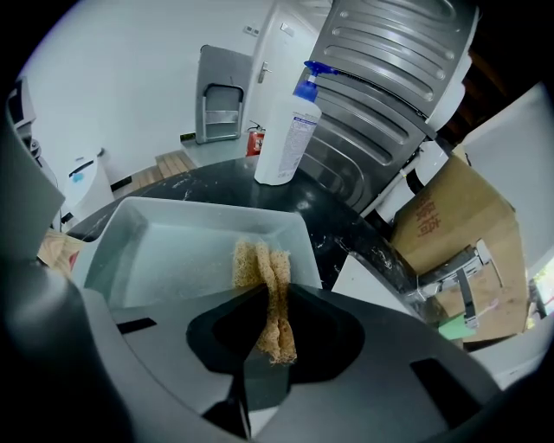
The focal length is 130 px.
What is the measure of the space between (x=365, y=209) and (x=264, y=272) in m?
0.541

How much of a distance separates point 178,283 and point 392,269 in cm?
34.0

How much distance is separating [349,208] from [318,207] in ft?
0.291

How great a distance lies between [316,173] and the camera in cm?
55.7

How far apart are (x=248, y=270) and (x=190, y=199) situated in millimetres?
130

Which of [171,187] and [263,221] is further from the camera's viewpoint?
[171,187]

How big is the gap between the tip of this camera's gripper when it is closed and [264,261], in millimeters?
18

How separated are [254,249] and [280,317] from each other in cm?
6.8

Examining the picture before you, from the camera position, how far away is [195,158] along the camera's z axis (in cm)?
118.6

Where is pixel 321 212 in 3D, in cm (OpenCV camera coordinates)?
(7.8, -1.5, 23.1)

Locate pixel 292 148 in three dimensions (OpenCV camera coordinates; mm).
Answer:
(21, -112, 188)

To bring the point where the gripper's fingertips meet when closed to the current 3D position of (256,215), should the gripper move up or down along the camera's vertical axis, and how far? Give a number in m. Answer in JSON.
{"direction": "up", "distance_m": 0.059}

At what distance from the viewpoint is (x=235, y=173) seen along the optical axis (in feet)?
0.745

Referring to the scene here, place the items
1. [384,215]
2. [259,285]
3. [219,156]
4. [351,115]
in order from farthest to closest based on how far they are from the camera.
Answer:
1. [219,156]
2. [384,215]
3. [351,115]
4. [259,285]

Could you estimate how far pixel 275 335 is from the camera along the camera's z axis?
0.098m

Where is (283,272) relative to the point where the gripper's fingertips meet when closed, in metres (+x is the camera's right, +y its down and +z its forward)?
(0.011, -0.006, 0.004)

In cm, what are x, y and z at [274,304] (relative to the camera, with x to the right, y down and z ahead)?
(-0.4, 7.2, 10.1)

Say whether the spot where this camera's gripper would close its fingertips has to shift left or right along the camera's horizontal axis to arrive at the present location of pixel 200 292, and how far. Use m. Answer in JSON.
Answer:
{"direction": "left", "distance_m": 0.066}

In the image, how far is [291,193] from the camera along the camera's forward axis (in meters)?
0.237

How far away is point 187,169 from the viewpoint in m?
1.167

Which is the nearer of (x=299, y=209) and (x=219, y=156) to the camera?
(x=299, y=209)

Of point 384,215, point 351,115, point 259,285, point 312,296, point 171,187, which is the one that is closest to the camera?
point 312,296

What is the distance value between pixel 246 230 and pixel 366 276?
0.669 feet

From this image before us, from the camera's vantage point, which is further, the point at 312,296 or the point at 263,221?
the point at 263,221

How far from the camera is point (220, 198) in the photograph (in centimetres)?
17.9

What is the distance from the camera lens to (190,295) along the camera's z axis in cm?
9.7

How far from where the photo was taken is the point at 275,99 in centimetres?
14.6
